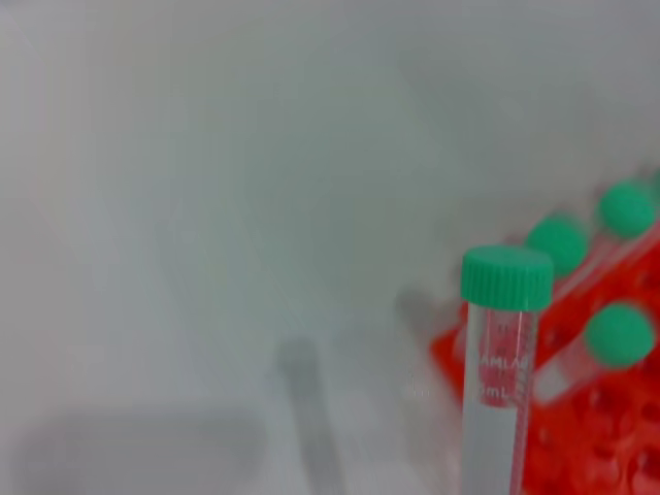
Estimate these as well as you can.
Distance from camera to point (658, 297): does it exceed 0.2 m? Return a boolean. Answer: True
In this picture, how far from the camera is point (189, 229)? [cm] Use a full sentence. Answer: The distance between the lens and point (189, 229) is 34 cm.
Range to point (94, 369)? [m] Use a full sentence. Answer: Relative to the camera, point (94, 369) sits at a depth of 0.30 m.
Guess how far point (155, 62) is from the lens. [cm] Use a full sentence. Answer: Point (155, 62) appears at a camera distance of 39 cm.
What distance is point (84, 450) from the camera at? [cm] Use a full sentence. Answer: In this image, the depth of point (84, 450) is roughly 28 cm.
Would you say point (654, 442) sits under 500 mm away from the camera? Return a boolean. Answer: True
